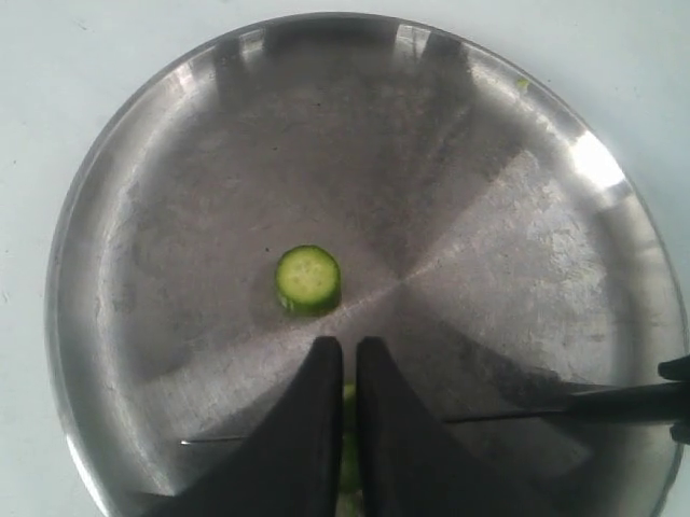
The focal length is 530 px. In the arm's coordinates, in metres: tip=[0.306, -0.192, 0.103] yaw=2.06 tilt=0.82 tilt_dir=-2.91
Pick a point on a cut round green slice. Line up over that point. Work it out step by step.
Cut round green slice: at (308, 280)
Spot straight below the gripper: (287, 414)
Error right in the picture ≈ 0.004 m
Error up in the picture ≈ 0.048 m
Picture right, in the arm's axes = (cos(yaw), sin(yaw)) = (cos(2.06), sin(2.06)) = (-0.470, 0.883)
Picture up, in the arm's axes = (-sin(yaw), cos(yaw)) = (-0.883, -0.470)
Move = error right × picture right + error up × picture up = 0.004 × (-0.470, 0.883) + 0.048 × (-0.883, -0.470) = (-0.044, -0.019) m
Goal = tip + move = (0.306, -0.192) + (-0.044, -0.019) = (0.262, -0.211) m
Length of the move = √((-0.044)² + (-0.019)²) = 0.048 m
Lined up before the move (within 0.02 m)? 0.048 ≥ 0.02, so no
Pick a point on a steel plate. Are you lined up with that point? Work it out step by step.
Steel plate: at (486, 215)
Spot straight below the gripper: (287, 414)
Error right in the picture ≈ 0.091 m
Error up in the picture ≈ 0.093 m
Picture right, in the arm's axes = (cos(yaw), sin(yaw)) = (cos(2.06), sin(2.06)) = (-0.470, 0.883)
Picture up, in the arm's axes = (-sin(yaw), cos(yaw)) = (-0.883, -0.470)
Move = error right × picture right + error up × picture up = 0.091 × (-0.470, 0.883) + 0.093 × (-0.883, -0.470) = (-0.125, 0.037) m
Goal = tip + move = (0.306, -0.192) + (-0.125, 0.037) = (0.181, -0.155) m
Length of the move = √((-0.125)² + 0.037²) = 0.130 m
Lined up (within 0.02 m)? 0.130 ≥ 0.02, so no
